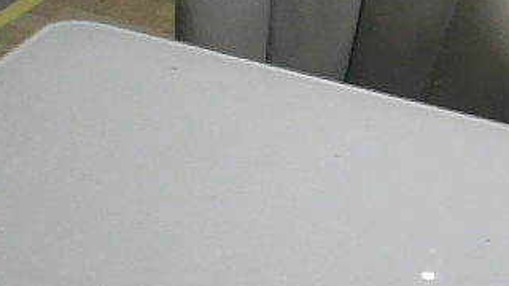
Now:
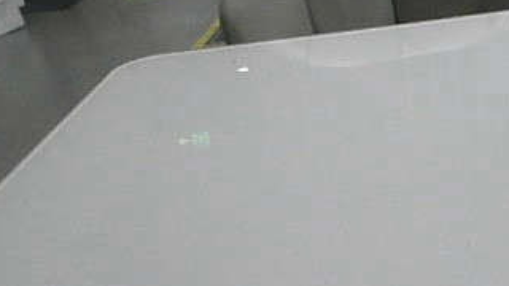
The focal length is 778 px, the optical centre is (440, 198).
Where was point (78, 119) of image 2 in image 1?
out of view
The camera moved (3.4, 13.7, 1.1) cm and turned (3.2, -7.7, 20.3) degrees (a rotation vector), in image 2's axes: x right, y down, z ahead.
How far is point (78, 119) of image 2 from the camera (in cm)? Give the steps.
Match in image 1: out of view, so can't triangulate
Depth by eye ≈ 72.9 cm
